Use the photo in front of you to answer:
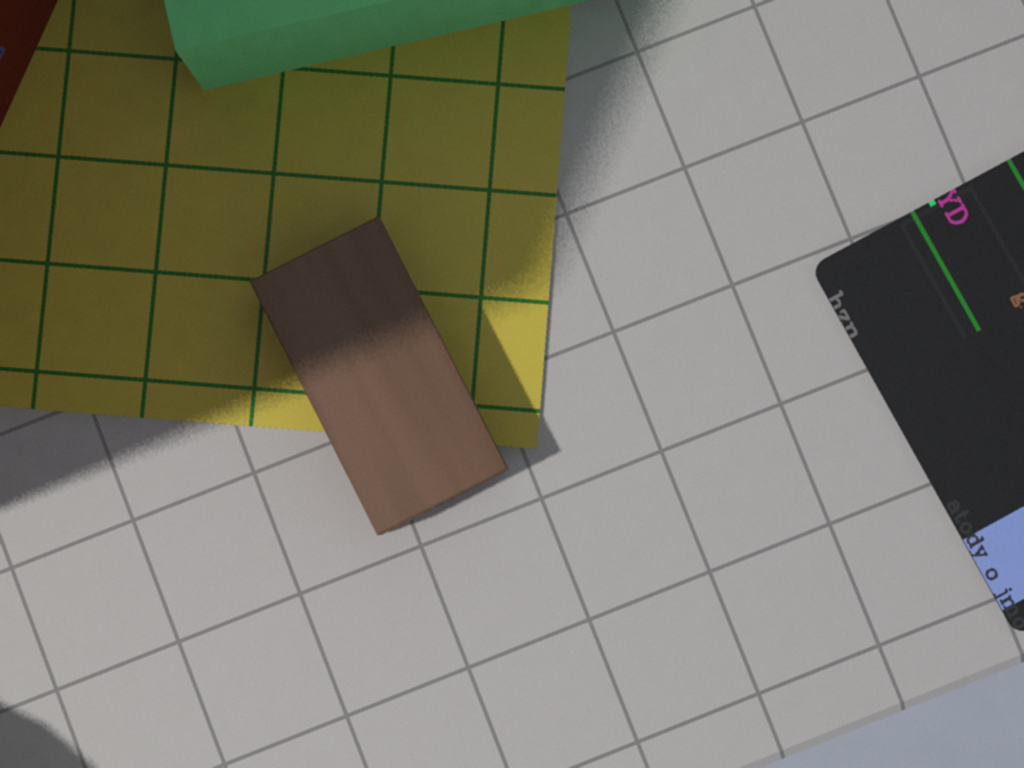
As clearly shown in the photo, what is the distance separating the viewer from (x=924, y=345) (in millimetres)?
342

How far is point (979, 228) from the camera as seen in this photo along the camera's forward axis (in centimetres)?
34.4

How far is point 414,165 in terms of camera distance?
1.131 ft

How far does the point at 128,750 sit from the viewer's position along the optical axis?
1.104 feet

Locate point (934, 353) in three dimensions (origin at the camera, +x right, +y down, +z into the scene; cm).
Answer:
(8.7, -0.6, 34.2)

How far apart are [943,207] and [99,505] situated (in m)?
0.18

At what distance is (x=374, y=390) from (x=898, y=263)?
111 mm

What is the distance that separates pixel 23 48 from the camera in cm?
33.9

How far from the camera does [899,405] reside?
0.34 meters

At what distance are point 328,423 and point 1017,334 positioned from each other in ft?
0.47

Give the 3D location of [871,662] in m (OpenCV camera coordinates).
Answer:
(0.073, 0.056, 0.338)

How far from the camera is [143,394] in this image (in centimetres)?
34.1

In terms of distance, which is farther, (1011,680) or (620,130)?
(1011,680)

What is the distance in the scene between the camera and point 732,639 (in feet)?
1.11
